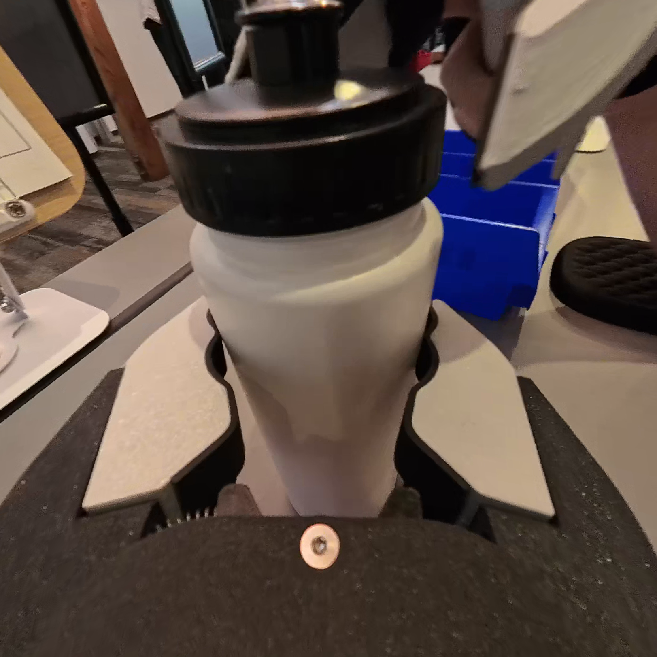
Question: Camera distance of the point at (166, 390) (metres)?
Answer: 0.081 m

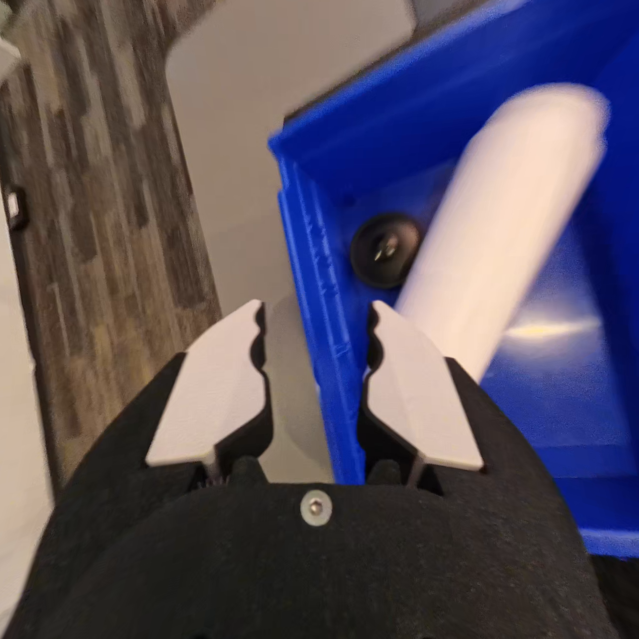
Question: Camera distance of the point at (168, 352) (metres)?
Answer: 1.368 m

